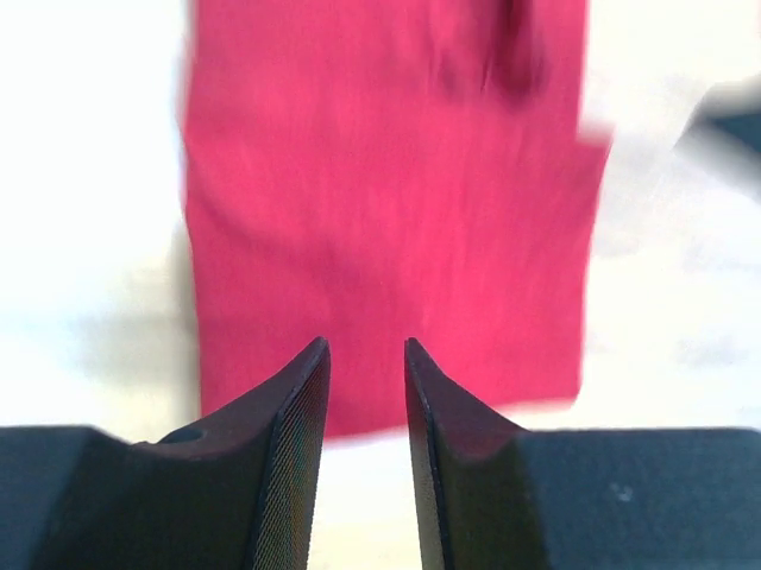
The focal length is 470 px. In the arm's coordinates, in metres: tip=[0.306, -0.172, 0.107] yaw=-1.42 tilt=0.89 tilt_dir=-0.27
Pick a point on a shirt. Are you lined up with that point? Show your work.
Shirt: pixel (392, 202)
Spot straight below the gripper: (283, 306)
Error right in the image ≈ 0.063 m
Error up in the image ≈ 0.055 m
Image right, in the arm's axes = (cos(yaw), sin(yaw)) = (cos(-1.42), sin(-1.42)) = (0.150, -0.989)
Image up, in the arm's axes = (-sin(yaw), cos(yaw)) = (0.989, 0.150)
Move = error right × image right + error up × image up = 0.063 × (0.150, -0.989) + 0.055 × (0.989, 0.150) = (0.064, -0.054) m
Goal = tip + move = (0.306, -0.172) + (0.064, -0.054) = (0.370, -0.226) m
Distance to move = √(0.064² + (-0.054)²) = 0.084 m
Lined up (within 0.02 m)? 0.084 ≥ 0.02, so no
